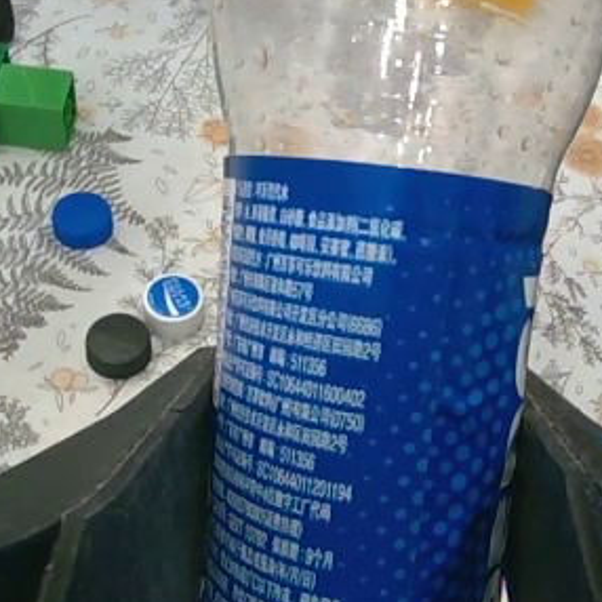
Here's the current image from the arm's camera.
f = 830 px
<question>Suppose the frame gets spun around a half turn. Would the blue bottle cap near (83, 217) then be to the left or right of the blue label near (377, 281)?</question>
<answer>right</answer>
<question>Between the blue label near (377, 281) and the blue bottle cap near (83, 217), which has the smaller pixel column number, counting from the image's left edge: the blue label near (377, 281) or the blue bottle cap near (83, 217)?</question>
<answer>the blue bottle cap</answer>
